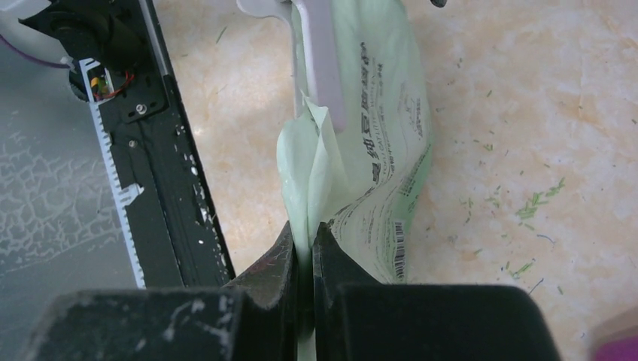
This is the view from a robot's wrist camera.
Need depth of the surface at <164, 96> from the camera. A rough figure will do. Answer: 45 cm
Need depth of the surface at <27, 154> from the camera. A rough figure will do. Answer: 48 cm
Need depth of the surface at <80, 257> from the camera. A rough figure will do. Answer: 45 cm
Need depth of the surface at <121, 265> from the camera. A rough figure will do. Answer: 44 cm
